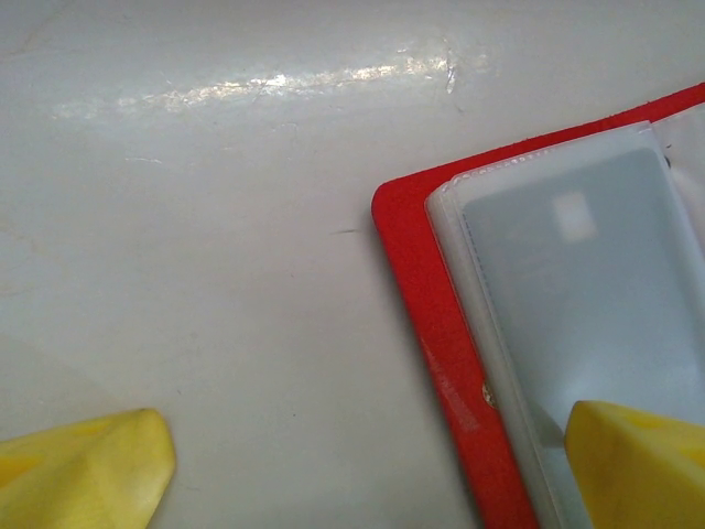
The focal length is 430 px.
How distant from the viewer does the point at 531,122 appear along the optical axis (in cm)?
11.6

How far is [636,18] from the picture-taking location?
12.6cm

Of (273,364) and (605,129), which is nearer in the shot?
(273,364)

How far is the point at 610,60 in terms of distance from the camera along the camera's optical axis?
0.123 m

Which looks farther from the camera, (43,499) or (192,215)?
(192,215)

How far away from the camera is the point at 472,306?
101mm

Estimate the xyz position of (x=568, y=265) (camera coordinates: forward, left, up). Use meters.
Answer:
(0.104, -0.052, 0.000)

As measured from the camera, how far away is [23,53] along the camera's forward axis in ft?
0.319

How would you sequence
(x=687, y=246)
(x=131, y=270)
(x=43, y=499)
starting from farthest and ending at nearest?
1. (x=687, y=246)
2. (x=131, y=270)
3. (x=43, y=499)

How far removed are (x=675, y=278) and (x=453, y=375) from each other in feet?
0.221

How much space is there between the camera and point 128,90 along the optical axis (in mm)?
100

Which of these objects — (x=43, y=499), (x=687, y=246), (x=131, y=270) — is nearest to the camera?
(x=43, y=499)

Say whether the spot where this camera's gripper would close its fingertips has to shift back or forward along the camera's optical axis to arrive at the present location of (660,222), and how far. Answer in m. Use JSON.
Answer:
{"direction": "forward", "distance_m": 0.021}

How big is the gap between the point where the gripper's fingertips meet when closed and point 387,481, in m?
0.017

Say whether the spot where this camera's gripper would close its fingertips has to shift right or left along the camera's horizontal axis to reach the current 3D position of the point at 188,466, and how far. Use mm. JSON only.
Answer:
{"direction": "left", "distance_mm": 37}

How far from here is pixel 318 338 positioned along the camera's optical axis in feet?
0.328

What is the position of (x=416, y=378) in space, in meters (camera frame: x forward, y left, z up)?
(0.102, -0.015, -0.027)

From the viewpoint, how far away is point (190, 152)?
0.101m

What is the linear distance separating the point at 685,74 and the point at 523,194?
73mm

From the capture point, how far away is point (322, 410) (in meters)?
0.098

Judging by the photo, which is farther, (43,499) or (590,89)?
(590,89)

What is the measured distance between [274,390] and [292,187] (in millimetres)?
47

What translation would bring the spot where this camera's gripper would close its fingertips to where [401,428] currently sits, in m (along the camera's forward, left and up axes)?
(0.007, -0.010, -0.003)

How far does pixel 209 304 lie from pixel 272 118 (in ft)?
0.154

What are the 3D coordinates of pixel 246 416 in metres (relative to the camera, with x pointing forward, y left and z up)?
(0.095, 0.024, -0.034)

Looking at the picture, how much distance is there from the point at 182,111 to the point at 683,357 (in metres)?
0.140

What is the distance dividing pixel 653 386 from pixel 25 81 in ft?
0.546
